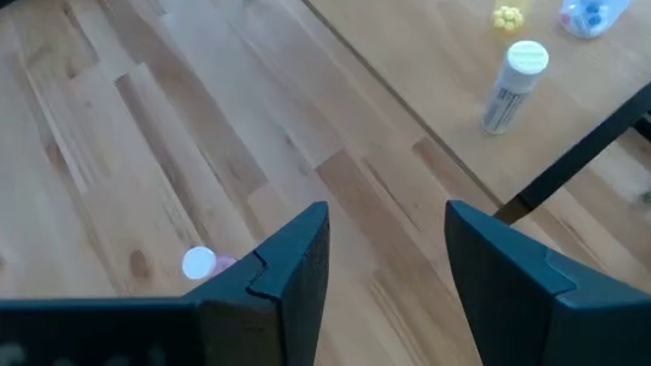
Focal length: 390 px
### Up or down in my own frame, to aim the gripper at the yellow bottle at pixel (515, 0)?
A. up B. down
A. up

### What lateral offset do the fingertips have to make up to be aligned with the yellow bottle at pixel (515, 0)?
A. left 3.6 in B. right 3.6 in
B. right 3.6 in

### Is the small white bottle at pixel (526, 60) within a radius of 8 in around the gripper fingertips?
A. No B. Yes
B. Yes

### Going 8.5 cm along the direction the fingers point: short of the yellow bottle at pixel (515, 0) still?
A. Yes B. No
A. Yes

